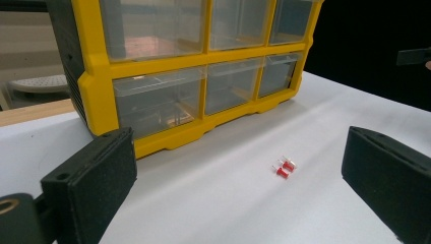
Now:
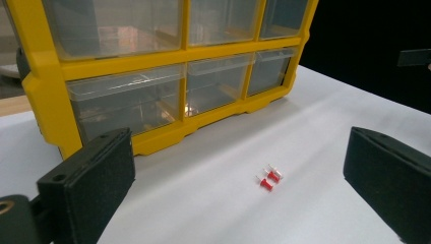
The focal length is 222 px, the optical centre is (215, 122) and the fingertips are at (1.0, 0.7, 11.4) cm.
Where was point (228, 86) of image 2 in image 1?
[240, 89]
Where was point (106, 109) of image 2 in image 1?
[139, 106]
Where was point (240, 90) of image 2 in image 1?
[251, 92]
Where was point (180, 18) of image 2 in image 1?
[202, 26]
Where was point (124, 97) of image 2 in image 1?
[152, 97]
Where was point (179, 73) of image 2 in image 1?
[201, 74]
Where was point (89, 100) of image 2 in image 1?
[130, 96]
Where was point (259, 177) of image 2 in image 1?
[275, 166]
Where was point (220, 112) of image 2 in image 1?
[234, 111]
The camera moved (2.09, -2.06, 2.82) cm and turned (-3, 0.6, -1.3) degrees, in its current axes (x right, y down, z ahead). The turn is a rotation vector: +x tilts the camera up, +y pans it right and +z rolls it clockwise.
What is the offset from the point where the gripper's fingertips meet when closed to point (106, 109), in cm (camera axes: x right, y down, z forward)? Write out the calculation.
In image 1: (139, 106)
Lens distortion: small
With the camera's turn undone = (139, 106) rotated by (3, -0.6, 1.3) degrees = (136, 92)
Parallax in x = 136 − 106 = 30 px
Pixels from centre = 136 − 215 = -79 px
Depth = (focal length × move right − pixels from centre × move ahead) / parallax = (222 × 2.09 − (-79) × 2.82) / 30 = (463.98 − (-222.78)) / 30 = 686.76 / 30 = 22.9 cm
Right of the camera ≈ -11.4 cm
Down from the camera ≈ -1.3 cm
Offset = (right, down, depth) − fingertips = (-11.4, -1.3, 22.9) − (1.0, 0.7, 11.4) = (-12.4, -2.0, 11.5) cm
Would closing now pinch that exact spot? no
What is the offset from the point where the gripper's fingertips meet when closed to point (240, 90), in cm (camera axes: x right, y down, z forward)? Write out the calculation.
In image 1: (251, 92)
Lens distortion: small
With the camera's turn undone = (251, 92) rotated by (3, -0.6, 1.3) degrees = (250, 81)
Parallax in x = 250 − 240 = 10 px
Pixels from centre = 250 − 215 = 35 px
Depth = (focal length × move right − pixels from centre × move ahead) / parallax = (222 × 2.09 − 35 × 2.82) / 10 = (463.98 − 98.7) / 10 = 365.28 / 10 = 36.5 cm
Right of the camera ≈ 4.1 cm
Down from the camera ≈ -5.1 cm
Offset = (right, down, depth) − fingertips = (4.1, -5.1, 36.5) − (1.0, 0.7, 11.4) = (3.1, -5.8, 25.1) cm
Would closing now pinch that exact spot? no
